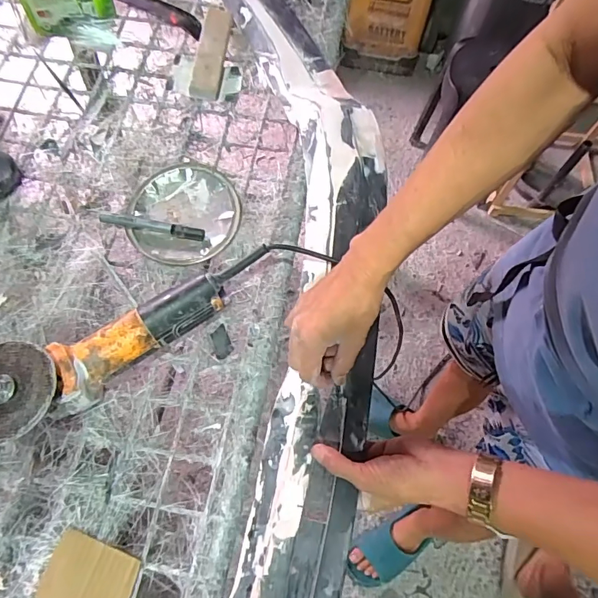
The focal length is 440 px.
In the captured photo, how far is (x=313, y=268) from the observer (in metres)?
0.533

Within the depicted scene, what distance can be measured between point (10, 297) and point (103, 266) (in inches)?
4.76

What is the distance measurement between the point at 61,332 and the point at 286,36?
1.806ft

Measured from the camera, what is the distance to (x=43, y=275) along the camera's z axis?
588 millimetres

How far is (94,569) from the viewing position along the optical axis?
456mm

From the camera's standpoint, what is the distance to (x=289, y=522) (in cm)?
43.1

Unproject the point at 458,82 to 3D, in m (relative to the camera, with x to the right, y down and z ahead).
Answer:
(0.444, -0.602, 1.231)

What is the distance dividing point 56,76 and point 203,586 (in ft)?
2.468

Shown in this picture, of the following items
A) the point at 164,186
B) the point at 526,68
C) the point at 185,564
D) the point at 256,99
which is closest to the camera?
the point at 526,68

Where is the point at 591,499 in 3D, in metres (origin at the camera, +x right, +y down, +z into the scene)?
(0.220, 0.150, 0.332)

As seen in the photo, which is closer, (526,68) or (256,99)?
(526,68)

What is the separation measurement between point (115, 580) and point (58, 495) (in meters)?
0.113

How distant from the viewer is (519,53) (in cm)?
33.0

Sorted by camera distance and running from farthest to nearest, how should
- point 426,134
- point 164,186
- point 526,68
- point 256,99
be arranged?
1. point 426,134
2. point 256,99
3. point 164,186
4. point 526,68

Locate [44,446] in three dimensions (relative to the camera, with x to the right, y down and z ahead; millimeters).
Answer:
(-299, 173, 519)

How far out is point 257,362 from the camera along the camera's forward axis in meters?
0.534

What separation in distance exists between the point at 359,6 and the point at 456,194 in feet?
5.199

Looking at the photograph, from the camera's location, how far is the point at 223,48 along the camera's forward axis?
692mm

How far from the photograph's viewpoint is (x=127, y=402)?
53.2cm

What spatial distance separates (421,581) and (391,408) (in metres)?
0.420

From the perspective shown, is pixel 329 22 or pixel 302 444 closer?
pixel 302 444

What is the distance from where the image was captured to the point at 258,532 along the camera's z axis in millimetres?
433

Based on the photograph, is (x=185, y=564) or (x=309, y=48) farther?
(x=309, y=48)
